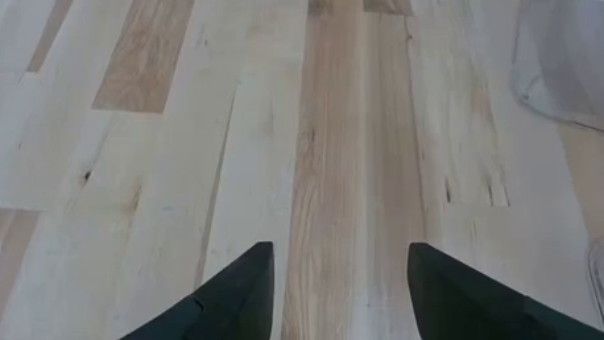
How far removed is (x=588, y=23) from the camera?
262 mm

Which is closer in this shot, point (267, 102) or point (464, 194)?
point (464, 194)

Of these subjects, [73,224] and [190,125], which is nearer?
[73,224]

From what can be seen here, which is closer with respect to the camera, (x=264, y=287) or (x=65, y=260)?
(x=264, y=287)

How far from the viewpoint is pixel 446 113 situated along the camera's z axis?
0.957 feet

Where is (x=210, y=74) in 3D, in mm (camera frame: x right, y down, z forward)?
(-63, -66, 298)

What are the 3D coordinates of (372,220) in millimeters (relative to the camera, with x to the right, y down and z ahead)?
(41, 30, 248)

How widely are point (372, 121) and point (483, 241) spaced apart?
10.1 cm

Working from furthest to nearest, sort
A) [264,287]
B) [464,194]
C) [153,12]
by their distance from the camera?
[153,12], [464,194], [264,287]

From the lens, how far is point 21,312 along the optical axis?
0.211 metres

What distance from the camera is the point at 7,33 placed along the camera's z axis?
0.307 meters

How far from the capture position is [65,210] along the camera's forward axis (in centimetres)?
24.0

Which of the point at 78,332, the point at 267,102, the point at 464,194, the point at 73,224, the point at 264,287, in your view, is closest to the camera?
the point at 264,287

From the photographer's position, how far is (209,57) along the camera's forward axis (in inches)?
12.07

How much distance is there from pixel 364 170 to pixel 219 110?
0.103 metres

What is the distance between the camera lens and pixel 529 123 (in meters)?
0.292

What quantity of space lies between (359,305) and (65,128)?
209mm

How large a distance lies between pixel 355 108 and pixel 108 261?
178 millimetres

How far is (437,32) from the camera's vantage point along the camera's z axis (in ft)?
1.093

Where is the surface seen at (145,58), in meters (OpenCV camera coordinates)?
(-0.110, -0.078, 0.302)

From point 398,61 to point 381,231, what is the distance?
0.137m

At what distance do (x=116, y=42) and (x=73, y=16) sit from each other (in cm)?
4.6

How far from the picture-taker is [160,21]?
32.2cm
